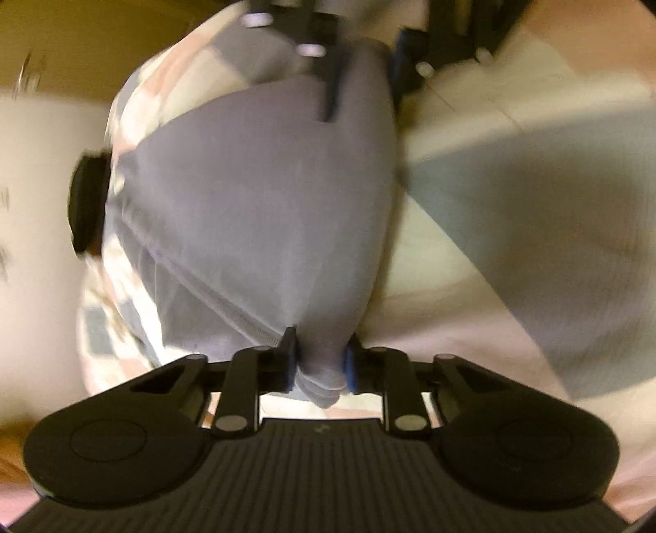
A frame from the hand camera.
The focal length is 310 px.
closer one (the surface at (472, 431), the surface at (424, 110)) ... the surface at (472, 431)
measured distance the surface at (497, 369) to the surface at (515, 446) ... 8 centimetres
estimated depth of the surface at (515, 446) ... 5 centimetres
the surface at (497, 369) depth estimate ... 12 centimetres
